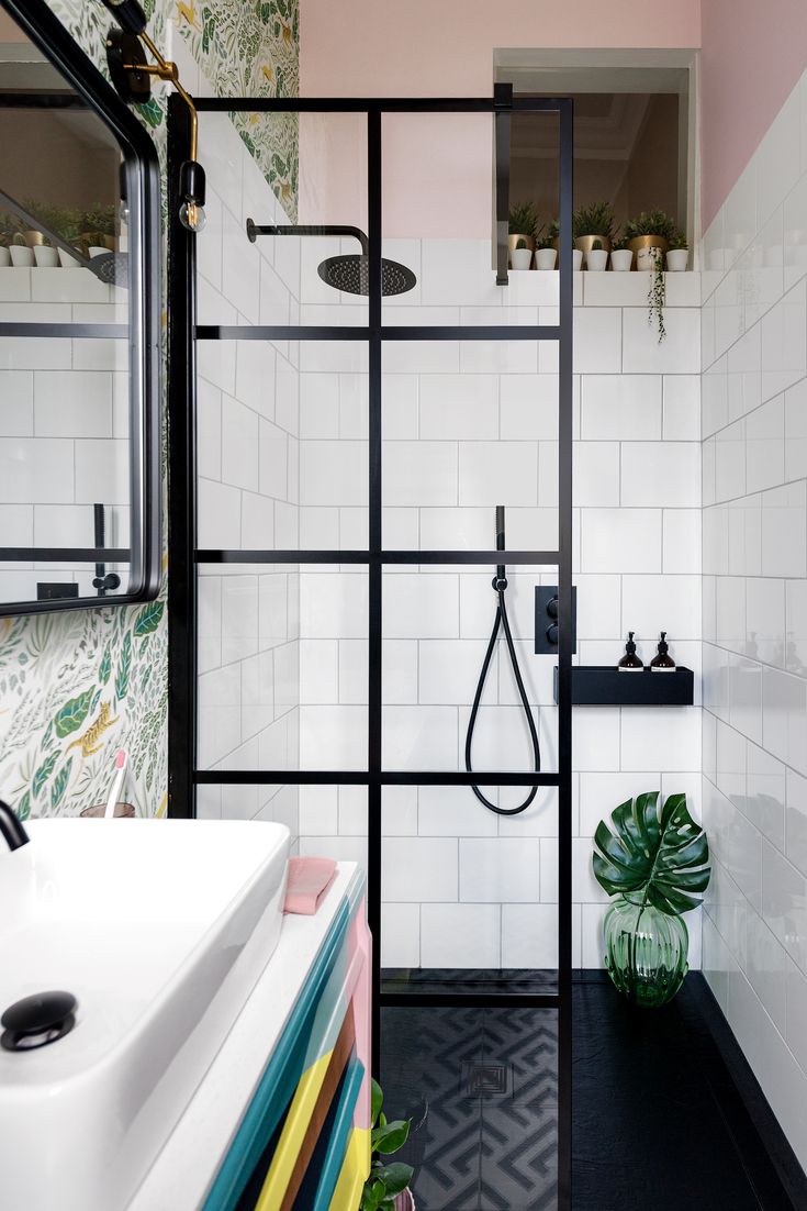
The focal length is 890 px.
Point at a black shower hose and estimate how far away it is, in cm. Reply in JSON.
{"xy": [520, 689], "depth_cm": 265.5}
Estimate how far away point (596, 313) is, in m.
3.836
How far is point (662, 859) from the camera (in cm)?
368.7
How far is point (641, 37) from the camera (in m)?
3.814
